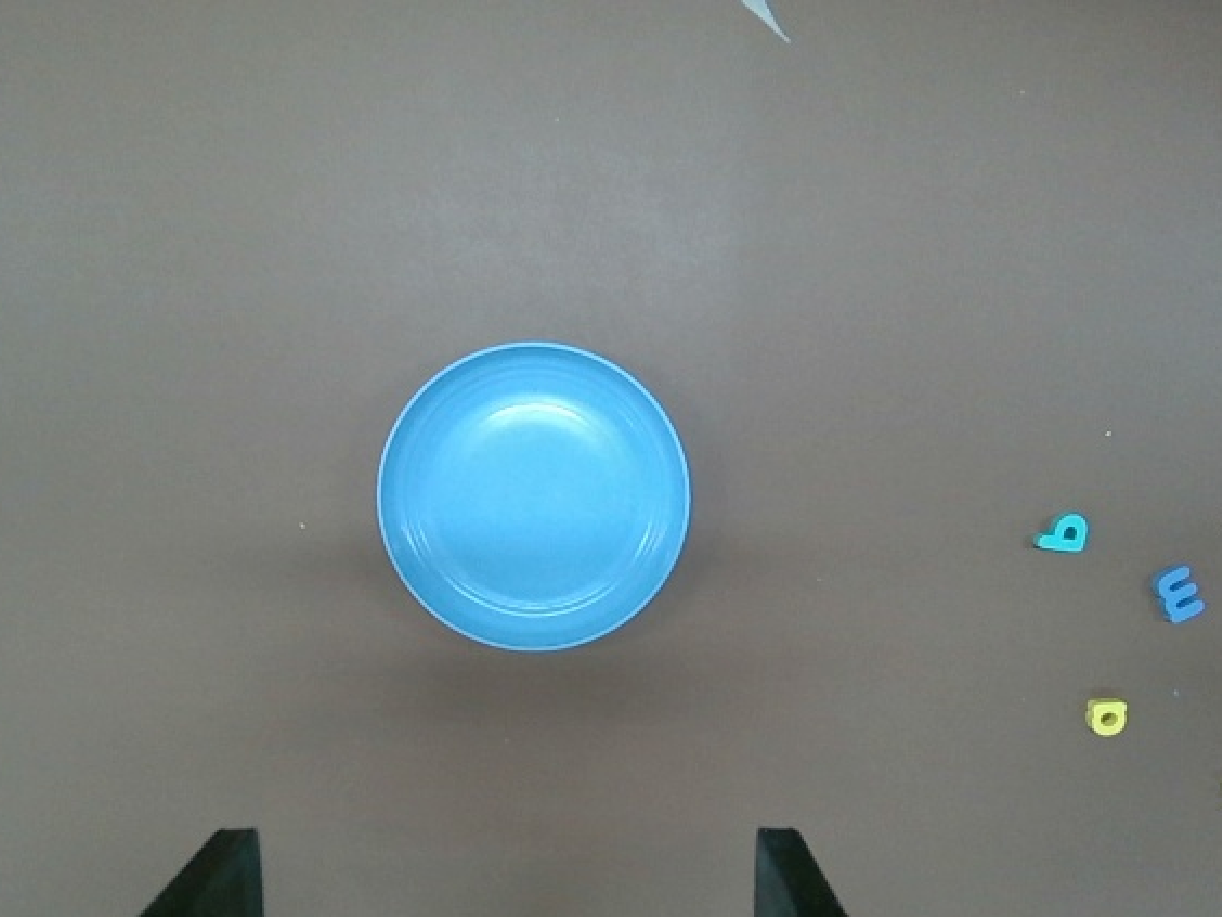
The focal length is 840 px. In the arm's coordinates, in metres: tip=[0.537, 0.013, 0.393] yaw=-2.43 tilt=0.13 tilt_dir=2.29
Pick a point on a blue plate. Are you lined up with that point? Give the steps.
Blue plate: pixel (536, 486)
Going straight down, the gripper lands at: (546, 494)
Error right in the image: about -0.007 m
Error up in the image: about 0.006 m
Image right, in the arm's axes = (cos(yaw), sin(yaw)) = (cos(-2.43), sin(-2.43)) = (-0.757, -0.653)
Image up, in the arm's axes = (-sin(yaw), cos(yaw)) = (0.653, -0.757)
Move = error right * image right + error up * image up = -0.007 * (-0.757, -0.653) + 0.006 * (0.653, -0.757) = (0.009, 0.000) m
New position = tip + move = (0.537, 0.013) + (0.009, 0.000) = (0.546, 0.013) m
Length of the move = sqrt(0.009^2 + 0.000^2) = 0.009 m
Lined up (within 0.02 m)? 0.009 < 0.02, so yes
